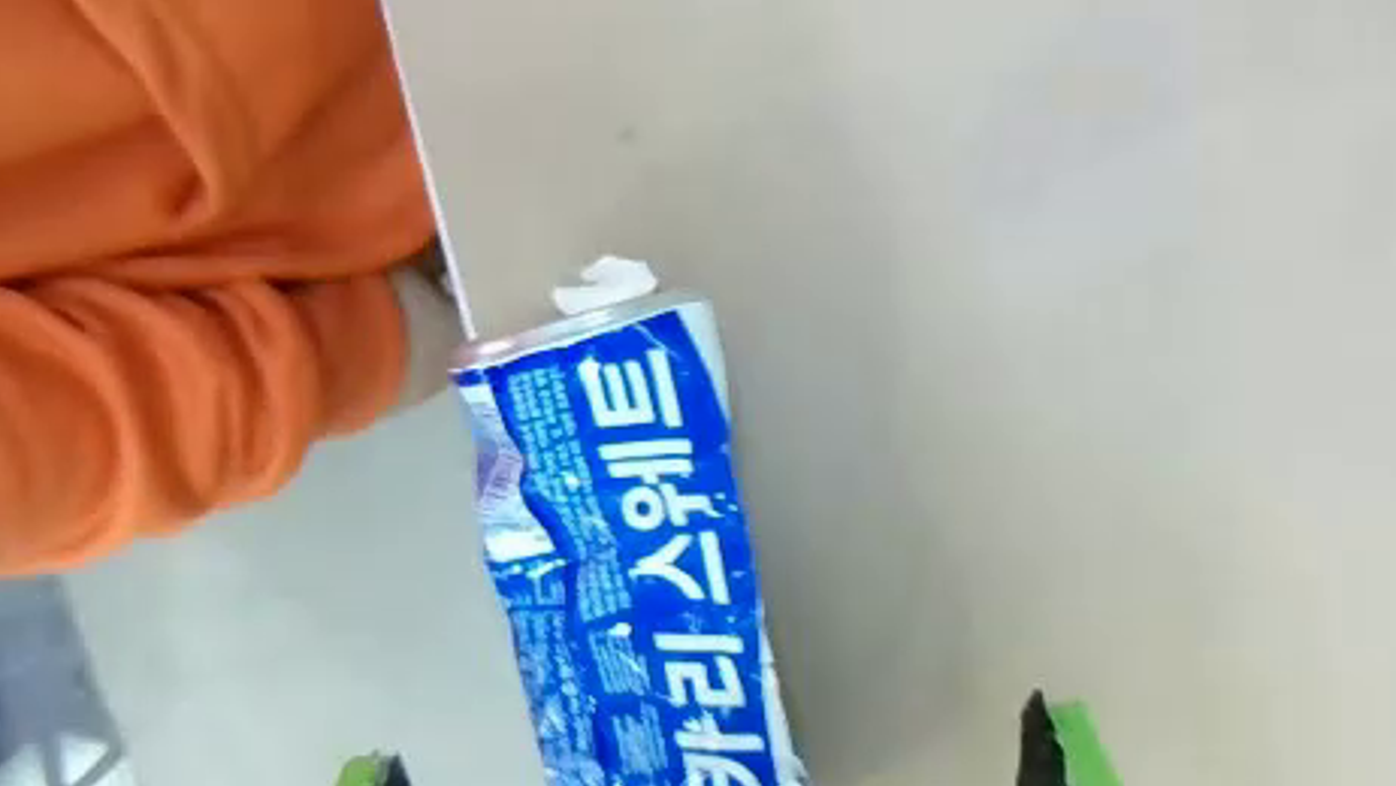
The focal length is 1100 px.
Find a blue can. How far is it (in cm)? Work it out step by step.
Location: (642, 636)
Endpoints: (513, 640), (761, 585)
Apparent size = √((761 − 513)² + (640 − 585)²) = 254 px
Actual size ≈ 4.9 cm
Depth = focal length × actual size ÷ apparent size = 1100 × 4.9 ÷ 254 = 21.2 cm
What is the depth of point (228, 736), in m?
1.350
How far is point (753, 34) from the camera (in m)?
0.215
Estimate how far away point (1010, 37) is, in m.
0.204
